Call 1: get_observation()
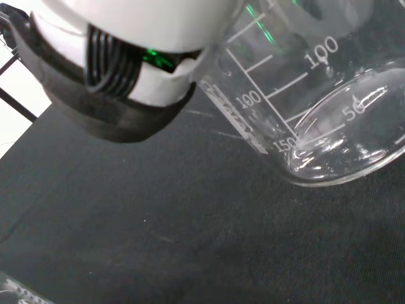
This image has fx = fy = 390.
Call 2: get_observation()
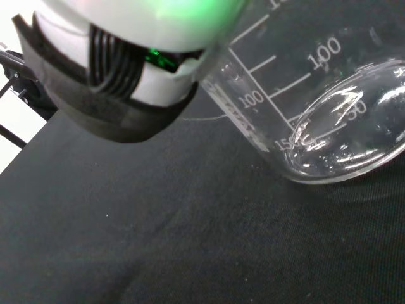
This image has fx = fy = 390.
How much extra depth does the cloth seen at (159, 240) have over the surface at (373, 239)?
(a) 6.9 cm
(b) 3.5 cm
a
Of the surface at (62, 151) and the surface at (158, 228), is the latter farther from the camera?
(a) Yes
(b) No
b
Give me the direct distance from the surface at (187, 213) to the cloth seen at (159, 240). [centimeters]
1.8 cm
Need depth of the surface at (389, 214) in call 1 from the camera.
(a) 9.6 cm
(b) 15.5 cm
b
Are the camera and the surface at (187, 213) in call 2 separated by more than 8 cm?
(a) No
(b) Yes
b
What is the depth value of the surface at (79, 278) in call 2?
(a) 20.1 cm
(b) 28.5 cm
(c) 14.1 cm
a
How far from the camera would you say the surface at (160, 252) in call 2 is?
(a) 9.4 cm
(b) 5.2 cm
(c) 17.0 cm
c
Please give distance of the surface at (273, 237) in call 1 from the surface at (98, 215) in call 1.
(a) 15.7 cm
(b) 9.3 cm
a
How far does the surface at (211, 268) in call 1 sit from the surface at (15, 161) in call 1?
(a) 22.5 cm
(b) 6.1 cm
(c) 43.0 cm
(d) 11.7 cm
c
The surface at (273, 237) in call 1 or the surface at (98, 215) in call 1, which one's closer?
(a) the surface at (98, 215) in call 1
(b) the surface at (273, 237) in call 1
b
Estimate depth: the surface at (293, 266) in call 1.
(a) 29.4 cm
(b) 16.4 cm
b
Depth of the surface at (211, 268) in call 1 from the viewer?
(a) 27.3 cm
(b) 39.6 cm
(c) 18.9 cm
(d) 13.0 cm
c
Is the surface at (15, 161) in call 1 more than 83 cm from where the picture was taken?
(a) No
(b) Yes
a
